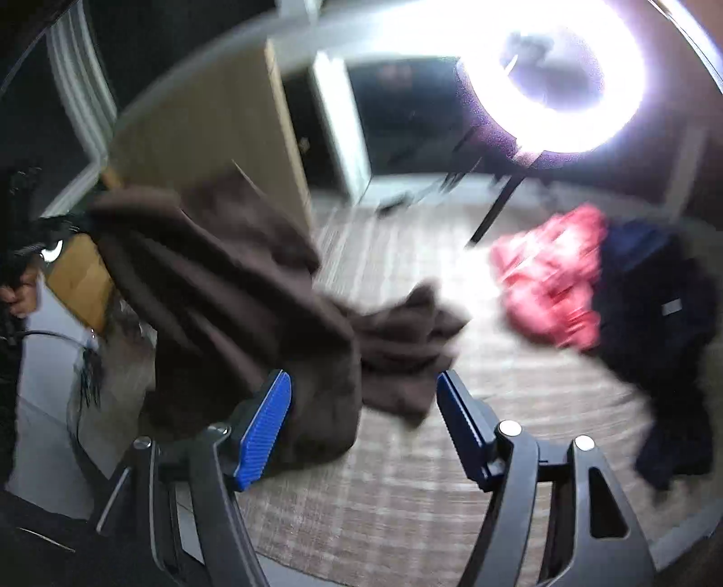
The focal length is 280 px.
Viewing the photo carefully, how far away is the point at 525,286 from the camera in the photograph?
12.77 inches

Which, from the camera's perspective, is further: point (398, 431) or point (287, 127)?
point (287, 127)

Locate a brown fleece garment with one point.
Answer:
(235, 289)

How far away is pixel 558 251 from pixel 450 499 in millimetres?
322

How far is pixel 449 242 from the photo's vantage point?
40.8 centimetres

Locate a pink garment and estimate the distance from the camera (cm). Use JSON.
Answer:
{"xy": [551, 276], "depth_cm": 29.5}

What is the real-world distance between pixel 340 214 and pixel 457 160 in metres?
0.280

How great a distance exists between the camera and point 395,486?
0.226m

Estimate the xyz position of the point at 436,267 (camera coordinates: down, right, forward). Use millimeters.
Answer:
(-48, 104, 383)

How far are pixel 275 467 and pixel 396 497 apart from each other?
0.134m

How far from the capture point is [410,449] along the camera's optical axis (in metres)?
0.248

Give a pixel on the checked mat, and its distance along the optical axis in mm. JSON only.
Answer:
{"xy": [407, 488], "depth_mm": 223}

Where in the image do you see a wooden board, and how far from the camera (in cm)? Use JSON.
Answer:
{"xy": [204, 136], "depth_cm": 42.6}

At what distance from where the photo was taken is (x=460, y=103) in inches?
16.17

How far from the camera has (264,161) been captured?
456 mm

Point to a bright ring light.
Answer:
[556,77]

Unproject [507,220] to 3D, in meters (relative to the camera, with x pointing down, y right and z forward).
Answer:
(-0.139, 0.248, 0.418)

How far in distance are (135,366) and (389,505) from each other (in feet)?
1.601

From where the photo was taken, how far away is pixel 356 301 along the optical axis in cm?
37.3

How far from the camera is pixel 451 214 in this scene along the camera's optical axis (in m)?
0.449

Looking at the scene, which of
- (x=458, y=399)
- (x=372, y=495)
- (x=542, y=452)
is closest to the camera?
(x=542, y=452)

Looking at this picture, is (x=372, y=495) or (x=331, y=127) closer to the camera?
(x=372, y=495)
